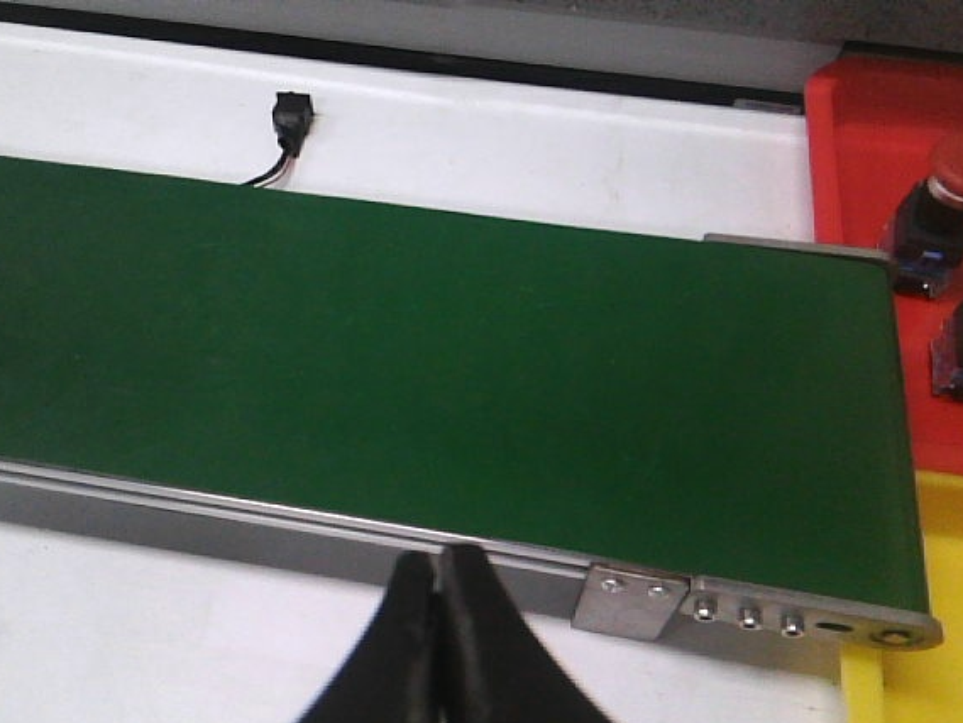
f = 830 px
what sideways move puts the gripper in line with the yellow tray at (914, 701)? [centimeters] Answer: 18.1 cm right.
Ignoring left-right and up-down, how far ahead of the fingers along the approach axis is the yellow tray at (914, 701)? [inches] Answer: 6.1 in.
